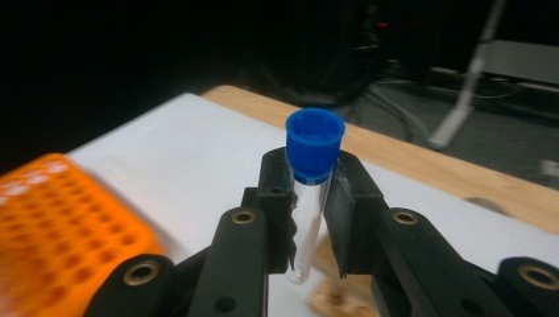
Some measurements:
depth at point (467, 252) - 278 mm
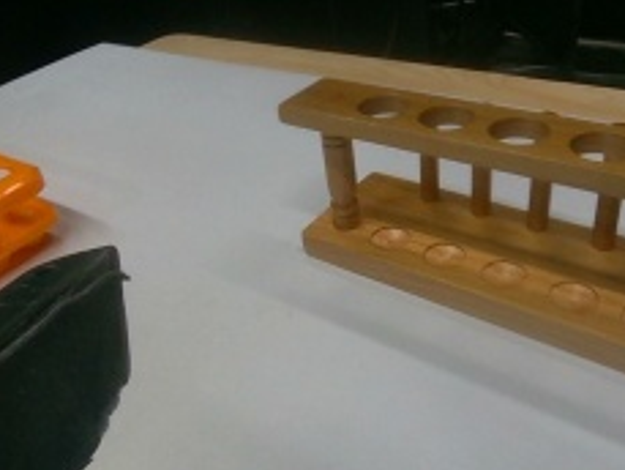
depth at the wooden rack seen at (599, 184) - 191 mm
